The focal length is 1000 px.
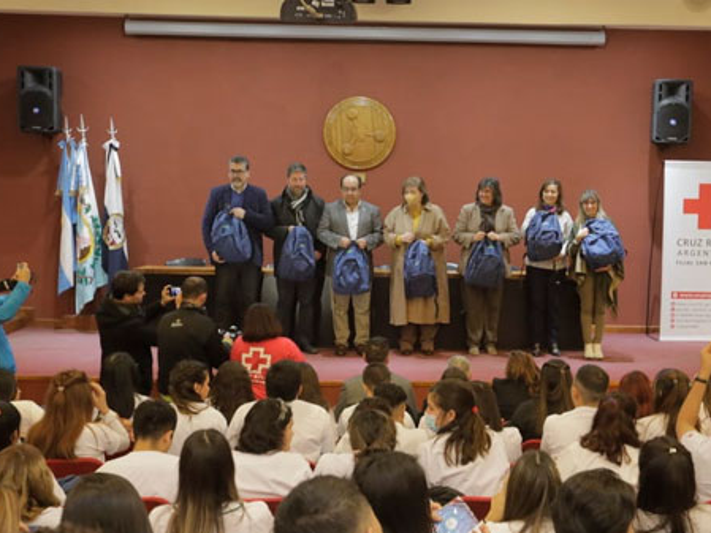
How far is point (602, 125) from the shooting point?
368 inches

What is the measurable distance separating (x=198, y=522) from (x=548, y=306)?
17.6ft

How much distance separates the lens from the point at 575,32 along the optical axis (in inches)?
360

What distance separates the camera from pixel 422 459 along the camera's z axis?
149 inches

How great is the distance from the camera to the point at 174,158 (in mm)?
9359

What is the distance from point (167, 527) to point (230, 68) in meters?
6.85

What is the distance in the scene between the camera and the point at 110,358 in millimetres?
4906

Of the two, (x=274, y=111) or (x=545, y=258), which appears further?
(x=274, y=111)

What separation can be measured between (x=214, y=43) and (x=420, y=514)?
289 inches

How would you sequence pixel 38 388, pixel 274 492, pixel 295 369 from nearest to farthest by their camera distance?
pixel 274 492, pixel 295 369, pixel 38 388

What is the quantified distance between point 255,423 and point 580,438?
1.25m

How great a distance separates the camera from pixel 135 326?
5.69 metres

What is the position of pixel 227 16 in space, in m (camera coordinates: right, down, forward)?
(-1.10, -2.15, 8.69)

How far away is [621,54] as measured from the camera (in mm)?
9288

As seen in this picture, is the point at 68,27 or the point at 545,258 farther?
the point at 68,27

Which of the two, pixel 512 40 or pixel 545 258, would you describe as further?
pixel 512 40

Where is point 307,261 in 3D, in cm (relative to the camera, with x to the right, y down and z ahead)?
(-36, -4, 754)

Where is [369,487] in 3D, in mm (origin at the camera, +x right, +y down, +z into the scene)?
(36, 563, 2549)

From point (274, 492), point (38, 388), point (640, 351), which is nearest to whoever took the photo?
point (274, 492)

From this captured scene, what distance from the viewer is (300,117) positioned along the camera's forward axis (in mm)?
9327

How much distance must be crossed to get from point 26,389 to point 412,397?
3.08 m

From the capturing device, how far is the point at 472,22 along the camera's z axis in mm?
8681

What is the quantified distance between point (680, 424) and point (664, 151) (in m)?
5.67
